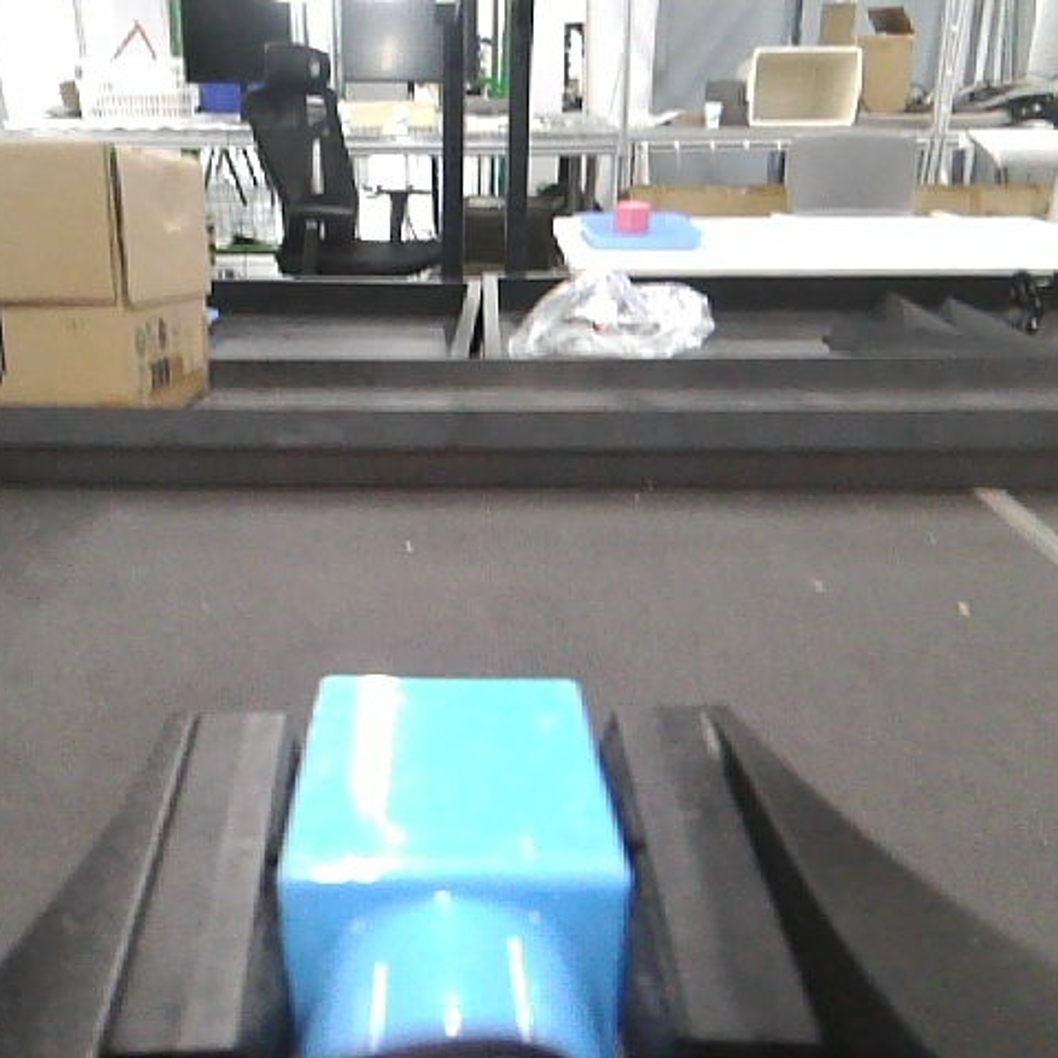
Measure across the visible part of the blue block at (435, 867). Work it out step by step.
Real size ≈ 2.7 cm
Endpoints: (281, 867), (627, 867)
Size in the image = 627 - 281 = 346 px
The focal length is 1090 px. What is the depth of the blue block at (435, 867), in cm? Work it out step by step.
Depth = focal length · real size / size in the image = 1090 · 2.7 / 346 = 8.5 cm
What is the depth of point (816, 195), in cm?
303.1
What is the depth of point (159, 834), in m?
0.091
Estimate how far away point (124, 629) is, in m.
0.719
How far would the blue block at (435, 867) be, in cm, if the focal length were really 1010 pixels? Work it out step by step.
Depth = focal length · real size / size in the image = 1010 · 2.7 / 346 = 7.9 cm
